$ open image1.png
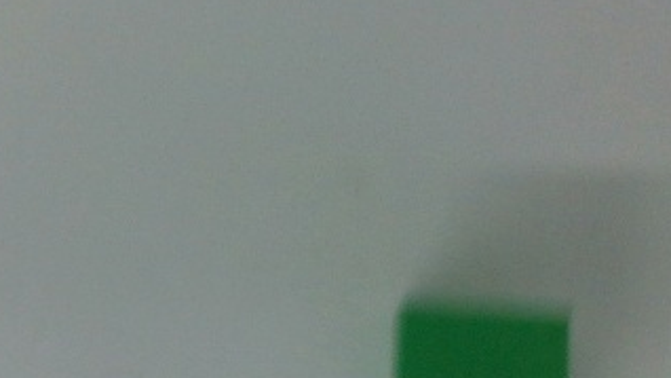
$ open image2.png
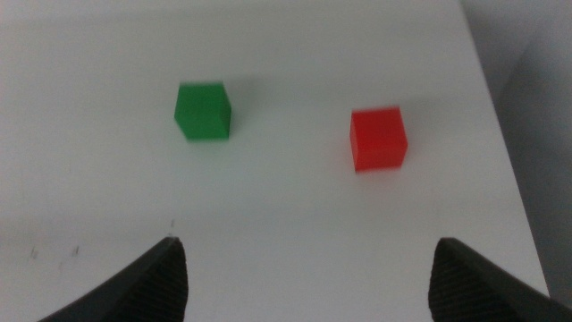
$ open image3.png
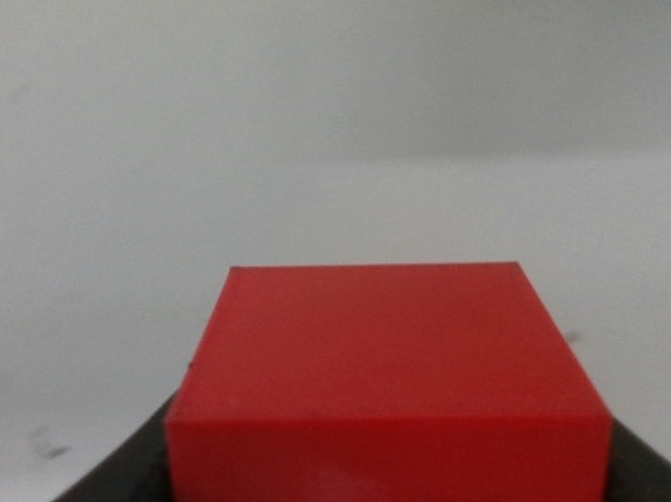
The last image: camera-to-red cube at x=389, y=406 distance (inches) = 3.6
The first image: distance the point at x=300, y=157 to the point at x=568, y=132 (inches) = 3.7
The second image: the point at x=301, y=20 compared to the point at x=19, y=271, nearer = point at x=19, y=271
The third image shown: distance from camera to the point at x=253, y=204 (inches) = 7.7
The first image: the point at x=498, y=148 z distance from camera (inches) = 13.6
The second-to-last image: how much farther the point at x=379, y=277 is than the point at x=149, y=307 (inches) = 11.9
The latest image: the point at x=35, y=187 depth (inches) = 7.8
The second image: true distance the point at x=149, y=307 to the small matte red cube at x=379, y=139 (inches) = 13.5
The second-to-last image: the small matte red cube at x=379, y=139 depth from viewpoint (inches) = 16.0
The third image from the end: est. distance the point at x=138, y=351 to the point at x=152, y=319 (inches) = 0.5
